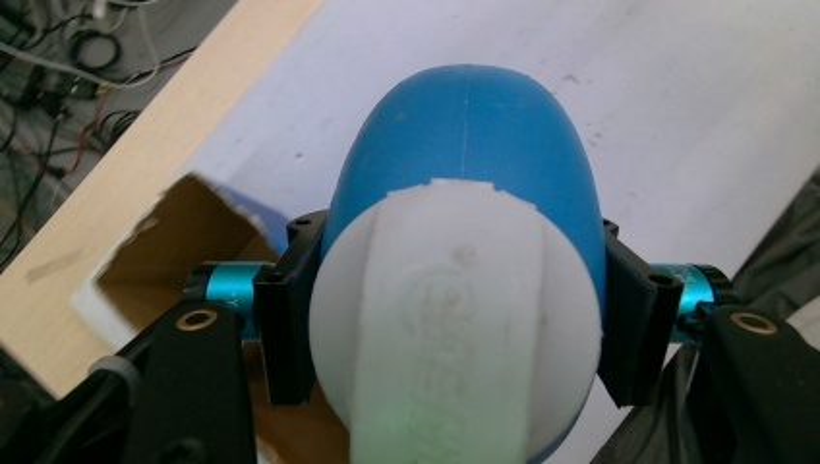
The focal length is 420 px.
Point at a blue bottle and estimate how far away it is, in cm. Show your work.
Position in the image: (465, 126)
Edges: (323, 263), (604, 263)
Size in the image = 604 - 323 = 281 px
True size ≈ 5.4 cm
Distance = focal length × true size / size in the image = 420 × 5.4 / 281 = 8.1 cm
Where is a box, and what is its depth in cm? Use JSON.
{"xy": [180, 240], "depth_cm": 32.0}
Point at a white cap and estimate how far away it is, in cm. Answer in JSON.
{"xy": [455, 319], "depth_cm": 5.8}
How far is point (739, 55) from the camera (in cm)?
42.6
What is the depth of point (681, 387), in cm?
43.0
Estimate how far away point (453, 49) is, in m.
0.443
